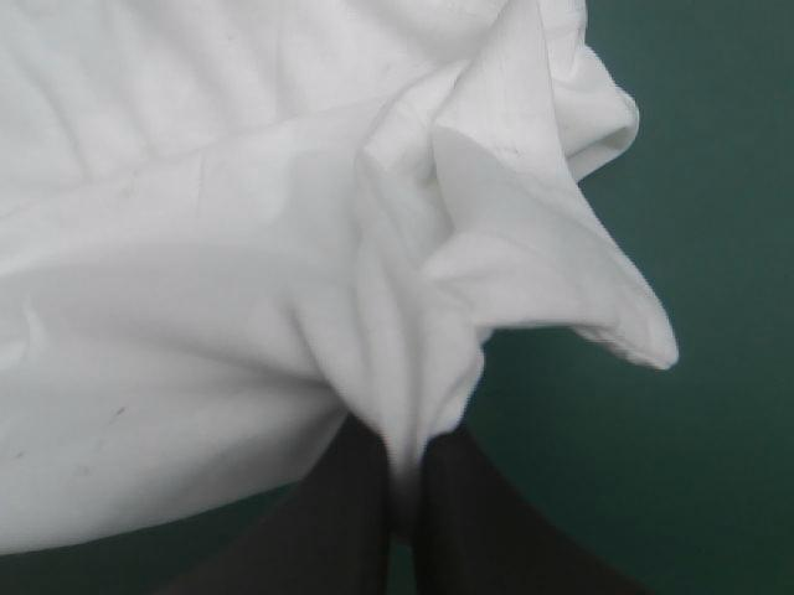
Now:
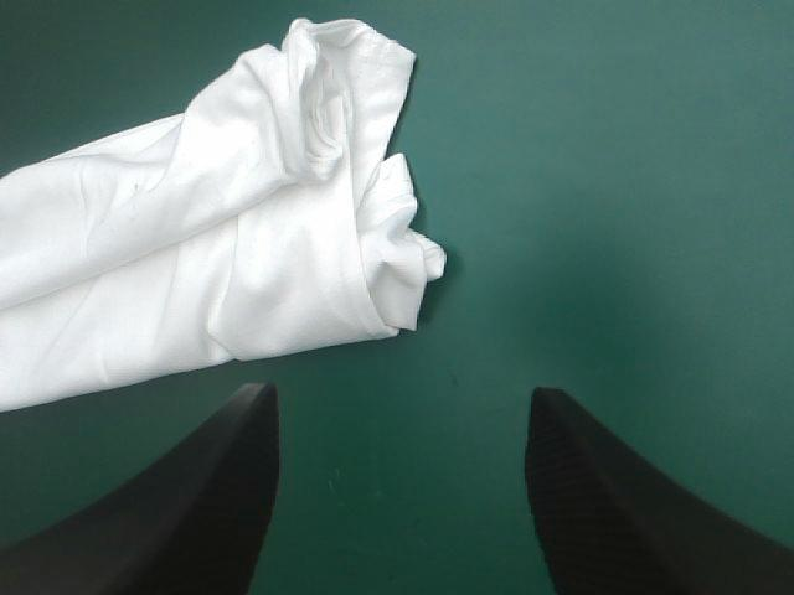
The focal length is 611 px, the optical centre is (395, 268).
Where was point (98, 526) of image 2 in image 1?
on the gripper
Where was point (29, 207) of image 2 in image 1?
out of view
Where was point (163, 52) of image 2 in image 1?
out of view
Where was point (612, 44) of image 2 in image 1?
out of view
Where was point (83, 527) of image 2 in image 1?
on the gripper
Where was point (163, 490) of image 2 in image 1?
on the gripper
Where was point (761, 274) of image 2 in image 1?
out of view
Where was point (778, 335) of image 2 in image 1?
out of view
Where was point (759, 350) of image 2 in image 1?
out of view
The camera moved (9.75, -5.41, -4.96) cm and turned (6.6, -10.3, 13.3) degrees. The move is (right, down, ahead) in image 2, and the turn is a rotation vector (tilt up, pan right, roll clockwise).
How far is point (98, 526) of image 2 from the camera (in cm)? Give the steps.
Match in image 1: it moves with the camera, so can't triangulate
Depth ~ 7.2 cm
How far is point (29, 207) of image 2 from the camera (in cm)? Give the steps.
Match in image 1: out of view, so can't triangulate
Depth ~ 33.0 cm
